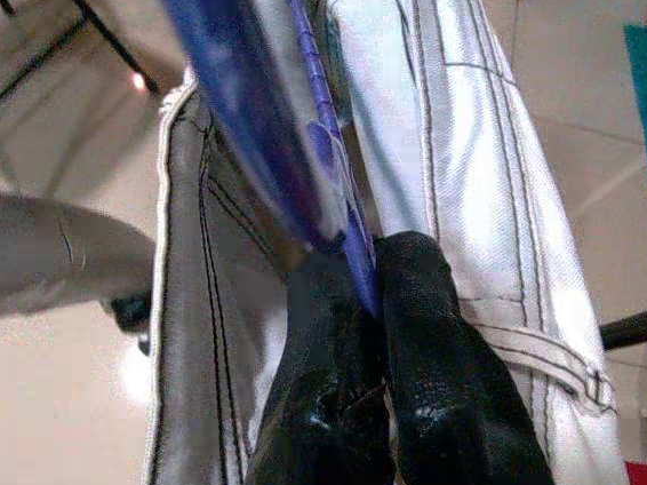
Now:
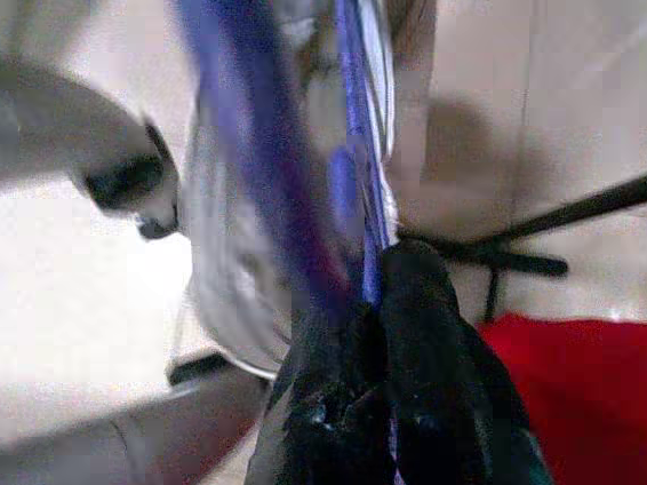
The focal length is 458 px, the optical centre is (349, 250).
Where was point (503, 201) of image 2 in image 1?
hidden
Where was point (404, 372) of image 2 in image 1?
on the gripper
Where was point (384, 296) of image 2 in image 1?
on the gripper
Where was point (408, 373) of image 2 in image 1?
on the gripper
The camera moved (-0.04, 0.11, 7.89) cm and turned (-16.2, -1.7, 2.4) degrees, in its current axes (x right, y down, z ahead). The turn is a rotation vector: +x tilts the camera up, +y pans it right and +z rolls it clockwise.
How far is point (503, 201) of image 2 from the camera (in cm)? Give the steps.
In image 1: hidden, so can't triangulate
Depth: about 84.2 cm
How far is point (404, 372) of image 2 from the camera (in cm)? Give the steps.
In image 1: it moves with the camera, so can't triangulate
Depth: about 6.1 cm
